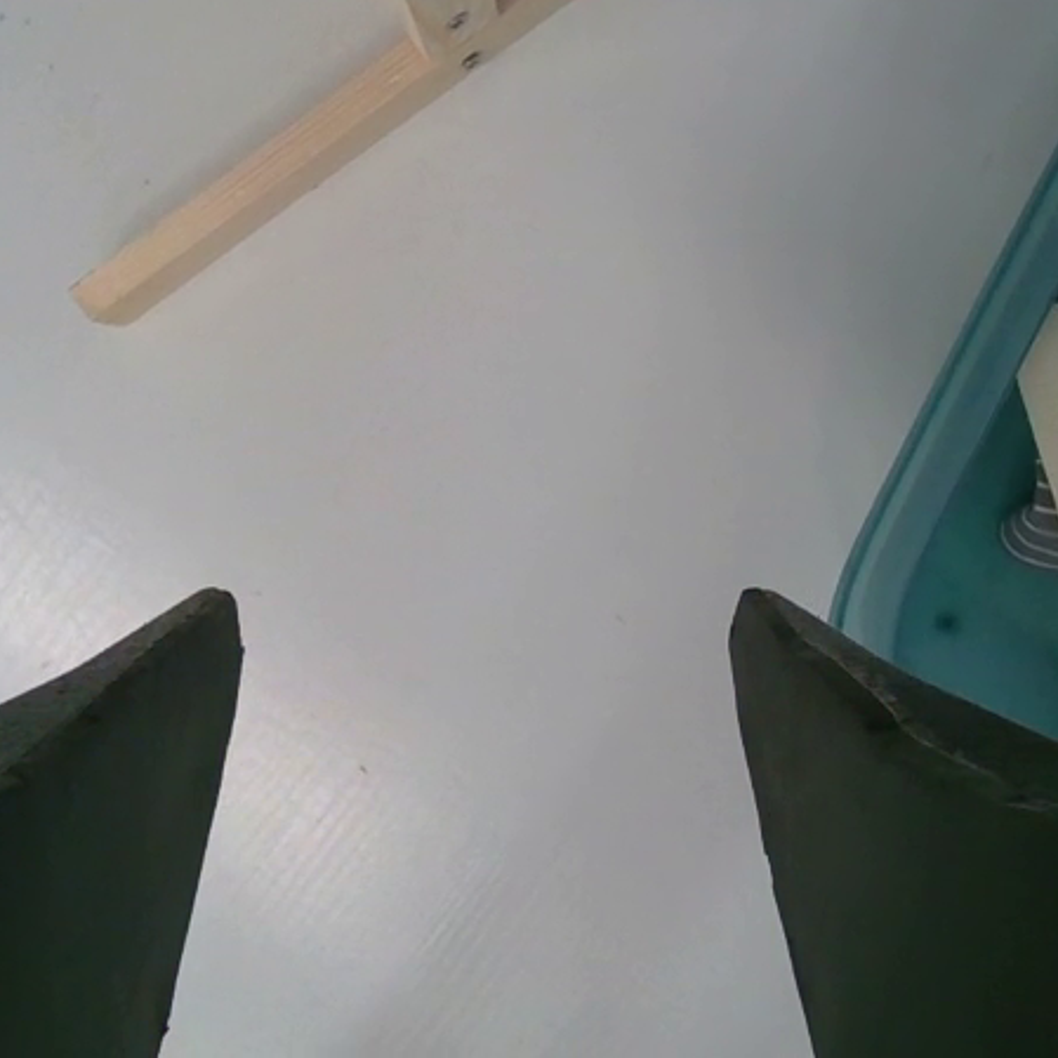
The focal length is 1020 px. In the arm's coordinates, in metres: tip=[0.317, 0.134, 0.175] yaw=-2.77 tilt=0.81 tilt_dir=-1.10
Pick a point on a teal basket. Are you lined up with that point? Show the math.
Teal basket: pixel (969, 616)
Going straight down, the gripper lands at: (542, 503)
Error right in the image ≈ 0.128 m
Error up in the image ≈ -0.032 m
Image right, in the arm's axes = (cos(yaw), sin(yaw)) = (cos(-2.77), sin(-2.77)) = (-0.932, -0.363)
Image up, in the arm's axes = (-sin(yaw), cos(yaw)) = (0.363, -0.932)
Move = error right × image right + error up × image up = 0.128 × (-0.932, -0.363) + (-0.032) × (0.363, -0.932) = (-0.131, -0.017) m
Goal = tip + move = (0.317, 0.134) + (-0.131, -0.017) = (0.186, 0.117) m
Length of the move = √((-0.131)² + (-0.017)²) = 0.132 m
Lined up (within 0.02 m)? 0.132 ≥ 0.02, so no
